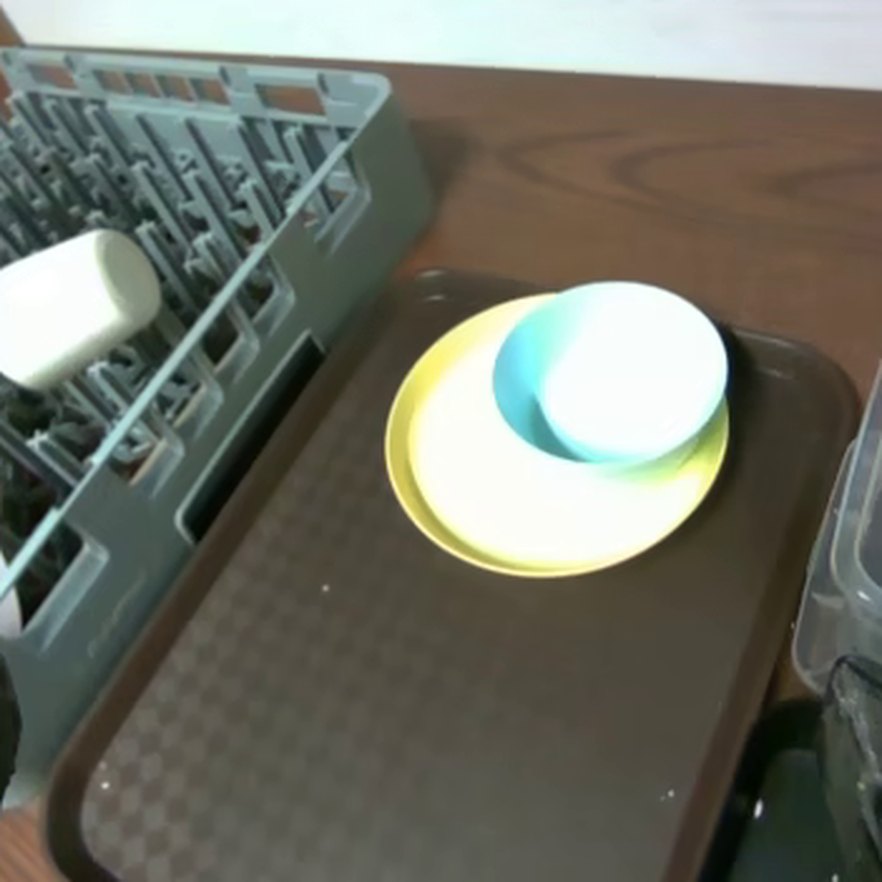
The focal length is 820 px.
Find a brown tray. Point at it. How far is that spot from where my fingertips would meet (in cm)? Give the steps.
Where the fingertips would meet: pixel (405, 725), depth ≈ 9.5 cm
Brown tray: pixel (383, 714), depth ≈ 39.8 cm
Forward = object depth - fingertip depth = 39.8 - 9.5 = 30.3 cm
Right of the fingertips ≈ -1.2 cm
Down from the fingertips ≈ 10.6 cm
Straight-line distance = √(forward² + right² + down²) = √(30.3² + (-1.2)² + 10.6²) = 32.1 cm
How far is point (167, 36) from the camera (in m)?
0.859
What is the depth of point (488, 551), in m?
0.428
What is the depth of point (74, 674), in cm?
42.8
